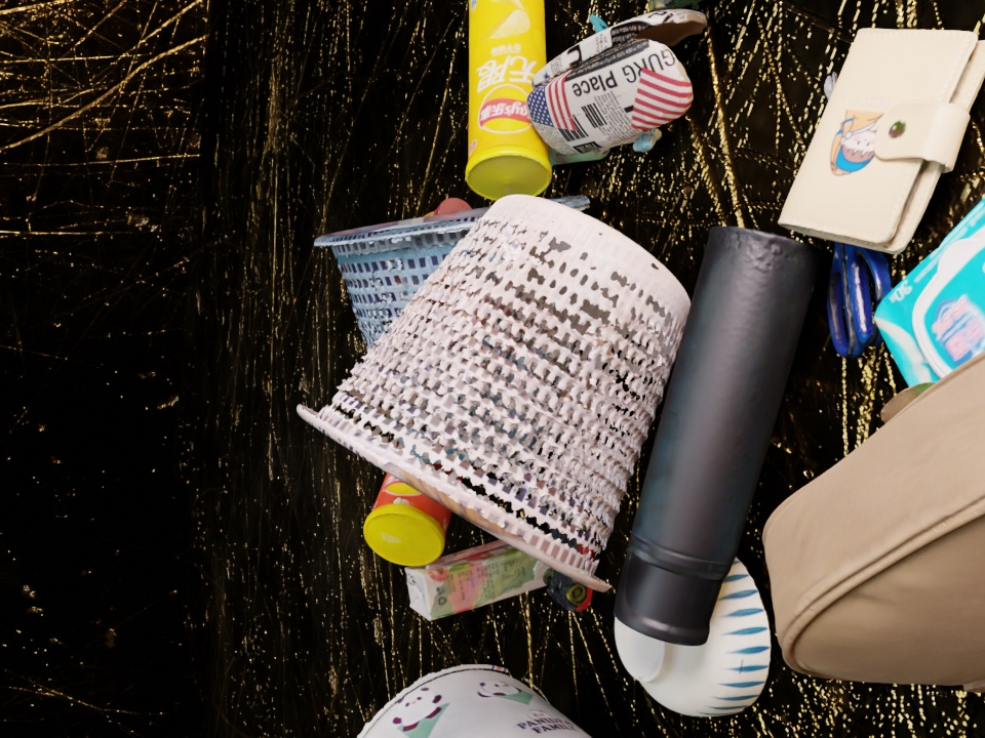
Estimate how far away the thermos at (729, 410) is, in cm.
57.6
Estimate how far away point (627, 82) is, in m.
0.657
